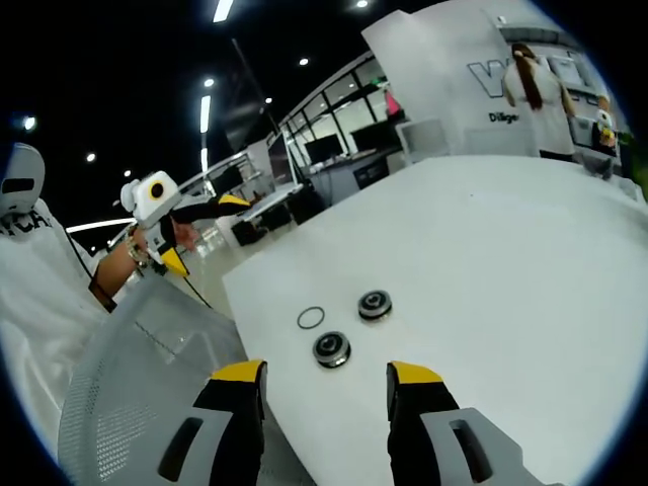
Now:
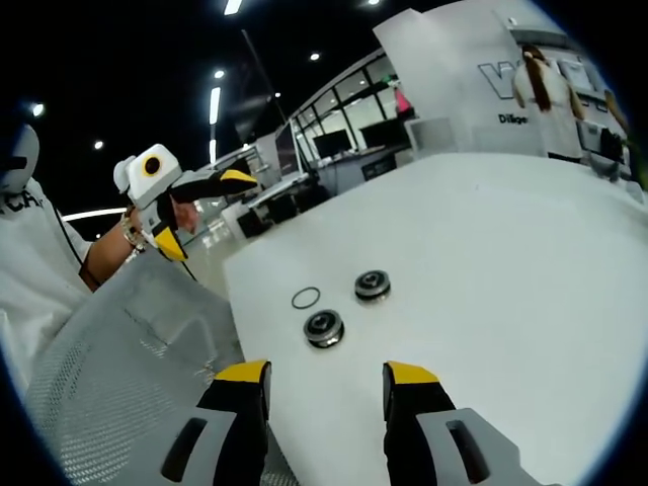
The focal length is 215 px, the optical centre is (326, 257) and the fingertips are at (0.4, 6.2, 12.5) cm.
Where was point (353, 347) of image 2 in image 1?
[360, 366]
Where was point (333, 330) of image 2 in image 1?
[341, 351]
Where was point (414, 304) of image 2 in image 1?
[416, 322]
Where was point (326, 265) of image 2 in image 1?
[328, 282]
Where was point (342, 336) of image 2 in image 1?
[349, 356]
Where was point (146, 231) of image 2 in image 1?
[152, 249]
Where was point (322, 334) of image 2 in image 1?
[331, 356]
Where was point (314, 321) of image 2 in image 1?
[322, 343]
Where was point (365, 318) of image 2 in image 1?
[369, 338]
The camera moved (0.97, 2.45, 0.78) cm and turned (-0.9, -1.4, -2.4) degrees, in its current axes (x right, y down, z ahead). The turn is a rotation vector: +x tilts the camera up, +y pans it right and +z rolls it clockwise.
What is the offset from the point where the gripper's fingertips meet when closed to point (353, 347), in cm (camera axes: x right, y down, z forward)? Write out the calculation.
Same point in image 1: (360, 366)
Lens distortion: too large to triangulate
Depth ≈ 20.0 cm
Right of the camera ≈ 2.7 cm
Down from the camera ≈ 9.0 cm
Offset = (right, down, depth) - fingertips = (2.7, 9.0, 20.0) - (0.4, 6.2, 12.5) = (2.3, 2.8, 7.5) cm
Would closing now pinch that exact spot? no
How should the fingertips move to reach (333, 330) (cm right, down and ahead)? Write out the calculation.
Same point in image 1: (341, 351)
Lens distortion: too large to triangulate
Depth ≈ 20.8 cm
Right of the camera ≈ 0.7 cm
Down from the camera ≈ 7.4 cm
Offset = (right, down, depth) - fingertips = (0.7, 7.4, 20.8) - (0.4, 6.2, 12.5) = (0.3, 1.2, 8.3) cm
Would closing now pinch that exact spot? no
